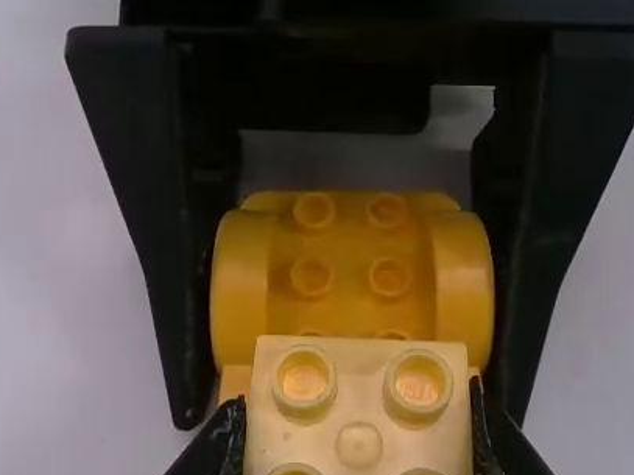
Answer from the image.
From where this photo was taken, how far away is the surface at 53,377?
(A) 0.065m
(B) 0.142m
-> (B)
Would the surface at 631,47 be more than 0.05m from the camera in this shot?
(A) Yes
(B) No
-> (A)
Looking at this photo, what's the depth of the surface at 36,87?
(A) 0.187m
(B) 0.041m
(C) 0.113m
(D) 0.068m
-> (A)
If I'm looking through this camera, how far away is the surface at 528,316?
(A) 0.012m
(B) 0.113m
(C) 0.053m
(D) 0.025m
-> (B)
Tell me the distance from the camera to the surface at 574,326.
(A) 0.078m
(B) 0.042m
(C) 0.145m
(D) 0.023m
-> (C)
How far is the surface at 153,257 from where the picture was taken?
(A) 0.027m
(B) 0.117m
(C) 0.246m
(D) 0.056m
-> (B)
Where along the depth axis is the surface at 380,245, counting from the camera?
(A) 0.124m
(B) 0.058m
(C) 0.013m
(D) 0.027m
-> (A)
